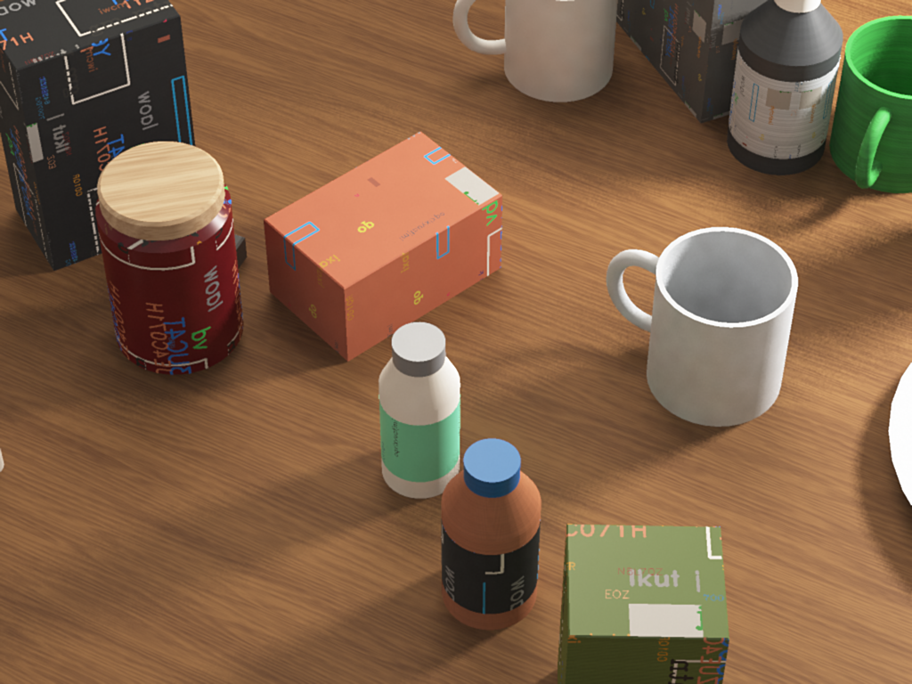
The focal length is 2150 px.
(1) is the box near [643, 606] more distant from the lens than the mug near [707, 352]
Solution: No
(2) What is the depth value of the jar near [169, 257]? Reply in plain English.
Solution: From the lens, the jar near [169, 257] is about 1.25 m away.
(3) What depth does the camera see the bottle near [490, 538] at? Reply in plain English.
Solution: From where the picture was taken, the bottle near [490, 538] is about 1.14 m away.
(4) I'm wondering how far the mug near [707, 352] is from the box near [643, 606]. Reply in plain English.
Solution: A straight line from the box near [643, 606] to the mug near [707, 352] would be 0.24 m long.
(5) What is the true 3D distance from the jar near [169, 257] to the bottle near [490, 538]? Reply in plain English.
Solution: In the real scene, the jar near [169, 257] and the bottle near [490, 538] are separated by 0.26 m, point to point.
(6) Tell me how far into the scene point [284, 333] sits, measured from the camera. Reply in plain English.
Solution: Along the camera's viewing axis, point [284, 333] is 1.35 m out.
